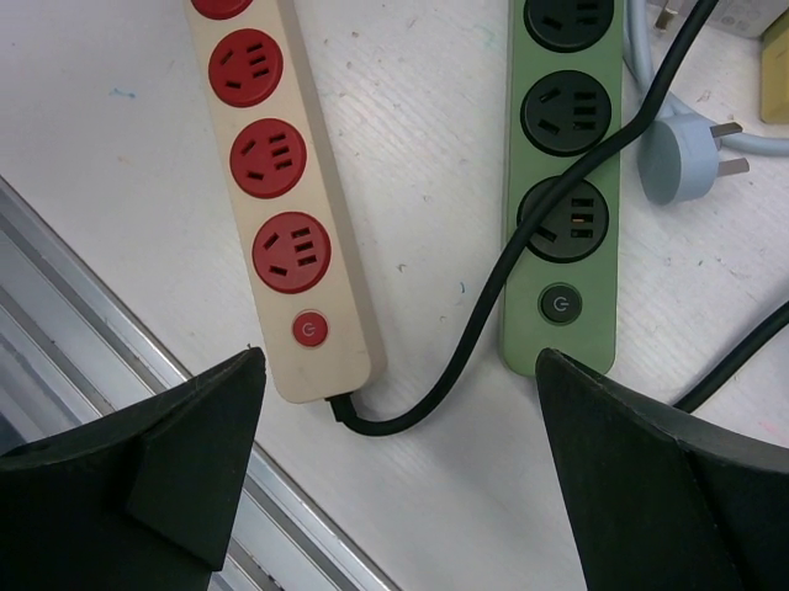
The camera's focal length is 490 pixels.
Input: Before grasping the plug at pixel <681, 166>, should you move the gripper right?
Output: Yes
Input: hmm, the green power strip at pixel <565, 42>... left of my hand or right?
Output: Right
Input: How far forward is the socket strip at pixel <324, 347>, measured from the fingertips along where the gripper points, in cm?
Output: 4 cm
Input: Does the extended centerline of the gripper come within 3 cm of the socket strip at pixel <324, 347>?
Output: No
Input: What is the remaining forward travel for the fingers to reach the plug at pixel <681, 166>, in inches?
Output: 3 in
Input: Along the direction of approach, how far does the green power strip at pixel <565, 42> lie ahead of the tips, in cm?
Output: 13 cm
